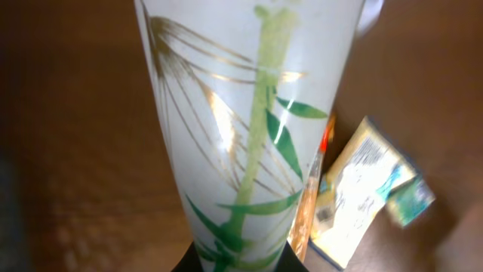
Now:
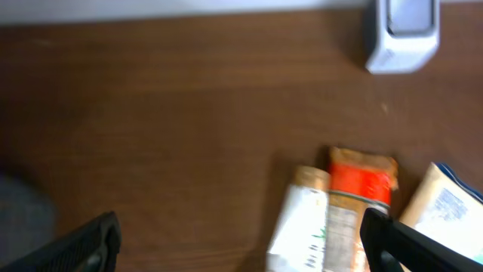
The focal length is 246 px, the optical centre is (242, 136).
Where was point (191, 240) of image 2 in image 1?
[154, 187]
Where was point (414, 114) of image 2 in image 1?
[354, 73]
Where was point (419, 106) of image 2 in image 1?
[360, 66]
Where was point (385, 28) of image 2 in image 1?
out of view
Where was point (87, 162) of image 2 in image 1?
[41, 118]
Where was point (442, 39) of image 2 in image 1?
[387, 1]
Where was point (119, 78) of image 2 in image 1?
[63, 26]
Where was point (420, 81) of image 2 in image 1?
[363, 41]
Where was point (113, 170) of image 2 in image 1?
[70, 125]
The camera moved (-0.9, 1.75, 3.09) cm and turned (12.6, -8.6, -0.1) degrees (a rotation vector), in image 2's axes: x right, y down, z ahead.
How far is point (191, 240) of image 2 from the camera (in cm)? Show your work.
Same point in image 1: (154, 187)
Lens distortion: small
Corrected for the turn = (154, 187) rotated by (-12.6, 8.6, 0.1) degrees = (189, 243)
Disparity in y = 243 − 240 = 3 px, too small to triangulate
Depth by eye ≈ 34.4 cm
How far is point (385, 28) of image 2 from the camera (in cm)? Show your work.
Same point in image 1: out of view, so can't triangulate
Depth by eye ≈ 36.2 cm
